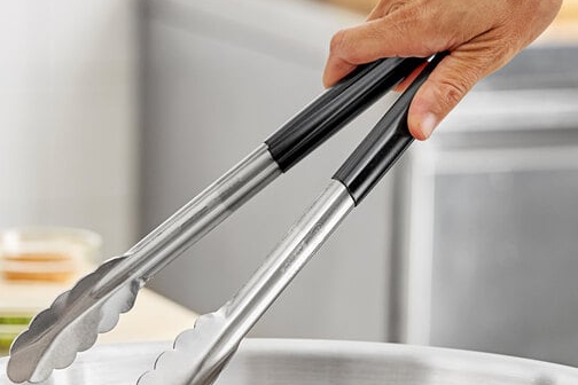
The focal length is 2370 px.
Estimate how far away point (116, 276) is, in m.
1.32
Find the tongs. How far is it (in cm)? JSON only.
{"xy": [200, 219], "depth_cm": 133.3}
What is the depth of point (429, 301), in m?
2.84
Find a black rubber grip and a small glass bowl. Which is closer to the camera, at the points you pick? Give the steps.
Black rubber grip: at (336, 108), depth ~ 138.0 cm
Small glass bowl: at (43, 253), depth ~ 210.2 cm
Depths: 138.0 < 210.2
Closer: black rubber grip
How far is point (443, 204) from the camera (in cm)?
281.8
